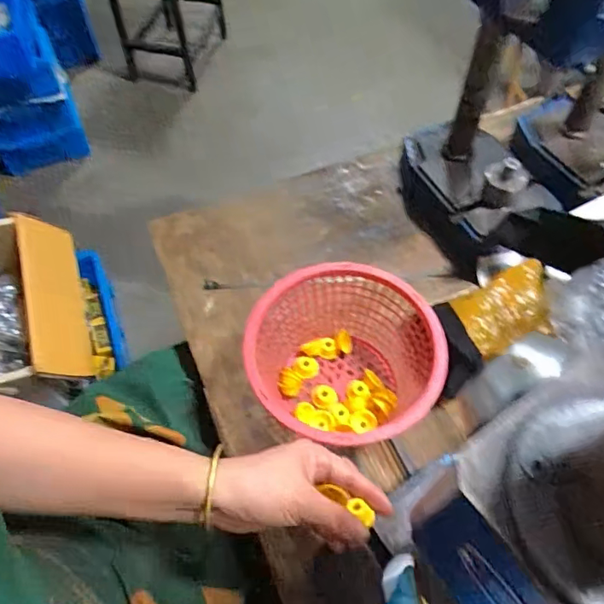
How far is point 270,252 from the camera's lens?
2.015 ft

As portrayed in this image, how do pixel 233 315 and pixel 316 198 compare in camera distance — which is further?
pixel 316 198

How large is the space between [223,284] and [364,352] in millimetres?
182

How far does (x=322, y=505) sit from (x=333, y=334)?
0.219m

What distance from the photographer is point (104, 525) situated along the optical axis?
42.5 centimetres

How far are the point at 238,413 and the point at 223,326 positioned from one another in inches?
3.87

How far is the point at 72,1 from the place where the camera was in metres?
1.446

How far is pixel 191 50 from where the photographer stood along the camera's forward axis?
146.1cm

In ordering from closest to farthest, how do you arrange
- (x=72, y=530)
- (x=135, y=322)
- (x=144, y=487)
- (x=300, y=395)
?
(x=144, y=487) → (x=72, y=530) → (x=300, y=395) → (x=135, y=322)

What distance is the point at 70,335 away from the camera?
99.2 cm

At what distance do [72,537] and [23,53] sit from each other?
4.016 ft

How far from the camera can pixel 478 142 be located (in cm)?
65.2

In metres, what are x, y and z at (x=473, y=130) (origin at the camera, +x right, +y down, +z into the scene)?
(0.213, -0.213, 0.639)

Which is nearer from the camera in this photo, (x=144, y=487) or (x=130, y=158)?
(x=144, y=487)

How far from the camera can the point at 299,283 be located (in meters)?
0.494

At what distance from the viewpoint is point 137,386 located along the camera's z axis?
0.551 metres

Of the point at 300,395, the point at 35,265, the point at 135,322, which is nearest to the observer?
the point at 300,395

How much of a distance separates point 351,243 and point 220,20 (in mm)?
1355

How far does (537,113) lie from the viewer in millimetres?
706

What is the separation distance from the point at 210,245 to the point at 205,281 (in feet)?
0.177

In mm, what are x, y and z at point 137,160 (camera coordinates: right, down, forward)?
(-456, -392, 1435)

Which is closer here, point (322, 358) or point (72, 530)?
point (72, 530)

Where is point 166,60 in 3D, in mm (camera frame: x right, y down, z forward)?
(-384, -685, 1469)
